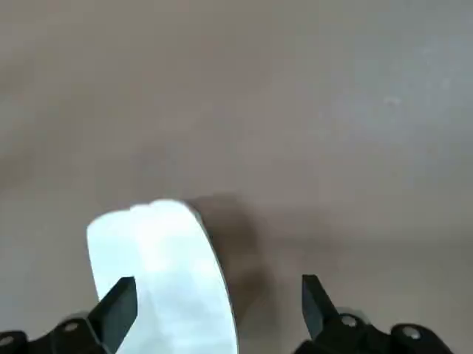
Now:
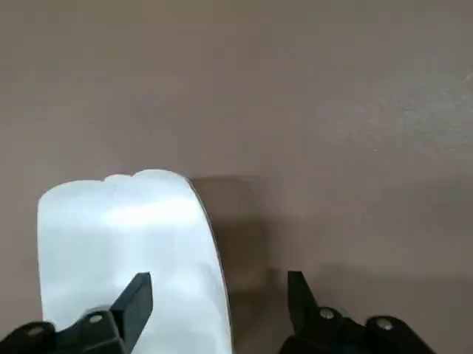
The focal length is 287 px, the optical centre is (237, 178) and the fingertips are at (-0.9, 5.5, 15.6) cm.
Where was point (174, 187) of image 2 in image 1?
[179, 211]
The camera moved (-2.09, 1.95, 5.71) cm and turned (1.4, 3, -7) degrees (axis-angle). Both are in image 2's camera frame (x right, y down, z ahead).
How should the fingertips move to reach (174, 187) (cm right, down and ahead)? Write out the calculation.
Same point in image 1: (179, 211)
Lens distortion: small
Corrected for the turn = (179, 211) rotated by (-1.4, -3, 7) degrees = (159, 210)
Parallax in y = 210 - 187 = 23 px
Pixels from centre = 210 - 178 = 32 px
Depth = (focal length * move down - pixels from centre * move ahead) / parallax = (287 * 1.95 - 32 * 5.71) / 23 = (559.65 - 182.72) / 23 = 376.93 / 23 = 16.4 cm
Right of the camera = (x - centre x) * depth / focal length = (174 - 237) * 16.4 / 287 = -3.6 cm
Down from the camera = (y - centre y) * depth / focal length = (187 - 178) * 16.4 / 287 = 0.5 cm
From the fingertips = (right, down, depth) - fingertips = (-3.6, 0.5, 16.4) - (-0.9, 5.5, 15.6) = (-2.7, -5.0, 0.8) cm
Between the fingers? no
